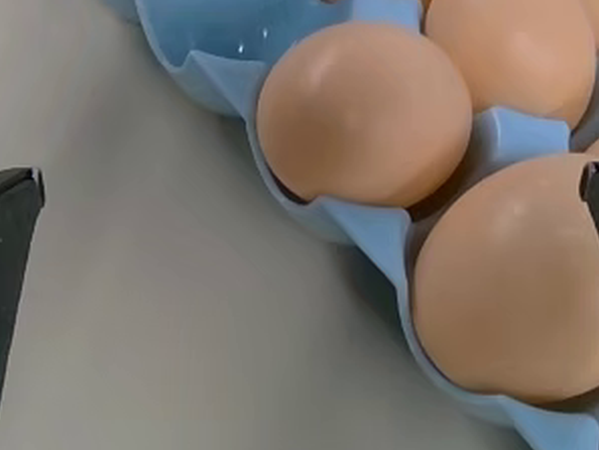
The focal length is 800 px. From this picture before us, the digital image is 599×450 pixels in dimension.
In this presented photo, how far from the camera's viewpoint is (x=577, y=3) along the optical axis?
0.658ft

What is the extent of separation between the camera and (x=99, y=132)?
0.203 metres

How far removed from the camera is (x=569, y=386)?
5.80 inches

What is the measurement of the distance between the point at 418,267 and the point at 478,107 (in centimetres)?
4.9

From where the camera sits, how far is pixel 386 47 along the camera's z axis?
6.48 inches

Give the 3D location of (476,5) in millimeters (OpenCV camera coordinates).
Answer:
(43, -53, 189)

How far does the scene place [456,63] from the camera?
190mm

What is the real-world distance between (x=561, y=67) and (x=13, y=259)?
0.143 metres

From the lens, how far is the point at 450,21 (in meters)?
0.192

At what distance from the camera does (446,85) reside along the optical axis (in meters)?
0.168

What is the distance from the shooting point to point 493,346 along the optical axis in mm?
150

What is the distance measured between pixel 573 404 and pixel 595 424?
0.036 ft

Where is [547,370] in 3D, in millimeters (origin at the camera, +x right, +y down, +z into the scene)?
(44, 25, 147)

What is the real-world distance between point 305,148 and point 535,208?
4.6 centimetres

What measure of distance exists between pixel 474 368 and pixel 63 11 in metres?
0.152

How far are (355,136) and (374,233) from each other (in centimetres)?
2.0

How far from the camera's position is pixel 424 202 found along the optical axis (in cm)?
17.8

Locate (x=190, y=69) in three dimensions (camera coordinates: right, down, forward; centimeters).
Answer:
(-2.7, -3.8, 19.4)
